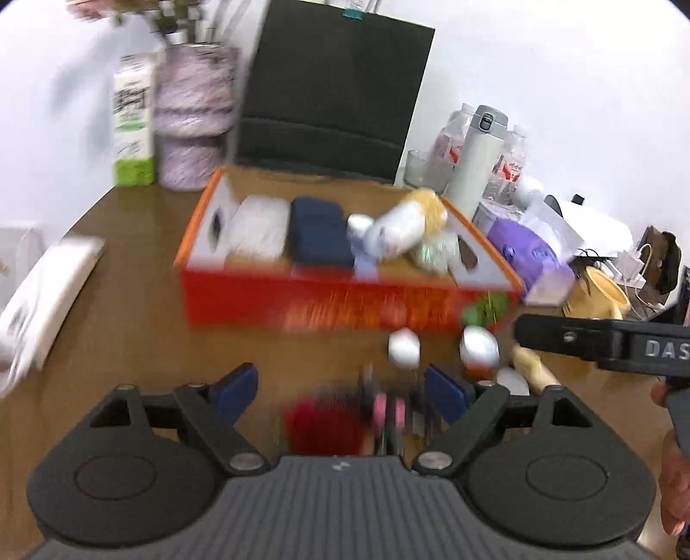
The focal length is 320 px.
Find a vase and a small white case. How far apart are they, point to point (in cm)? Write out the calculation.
Vase: pixel (193, 116), depth ~ 38.4 cm
Small white case: pixel (403, 346), depth ~ 28.3 cm
Offset across the image ~ 40.5 cm
Depth offset = 38.4 - 28.3 = 10.1 cm
Straight-line distance = sqrt(offset across the image**2 + depth offset**2) = sqrt(40.5**2 + 10.1**2) = 41.7 cm
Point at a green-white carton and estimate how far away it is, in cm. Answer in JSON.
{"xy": [134, 120], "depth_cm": 38.1}
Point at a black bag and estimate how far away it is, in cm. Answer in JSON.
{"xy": [336, 90], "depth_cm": 40.1}
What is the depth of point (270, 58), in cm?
35.9
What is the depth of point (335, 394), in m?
0.246
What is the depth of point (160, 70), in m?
0.336
